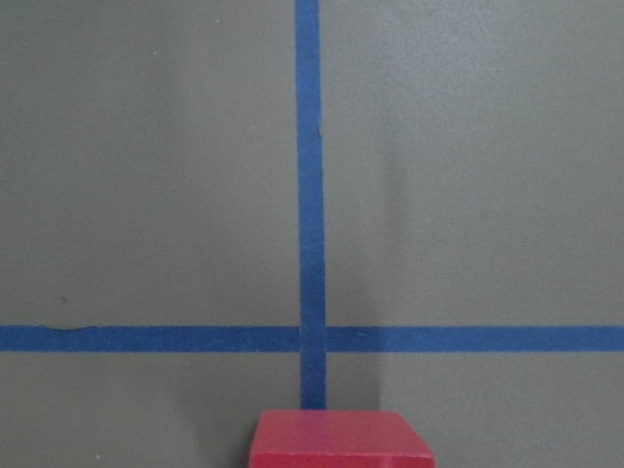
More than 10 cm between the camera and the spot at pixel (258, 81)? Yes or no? yes
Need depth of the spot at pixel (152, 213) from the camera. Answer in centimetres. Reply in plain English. 20.2 cm.
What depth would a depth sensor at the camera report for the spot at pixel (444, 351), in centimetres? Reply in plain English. Approximately 20.1 cm.
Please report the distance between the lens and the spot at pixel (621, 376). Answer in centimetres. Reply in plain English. 20.3 cm, roughly.
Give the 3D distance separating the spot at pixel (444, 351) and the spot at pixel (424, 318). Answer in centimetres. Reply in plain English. Looks like 1.5 cm.
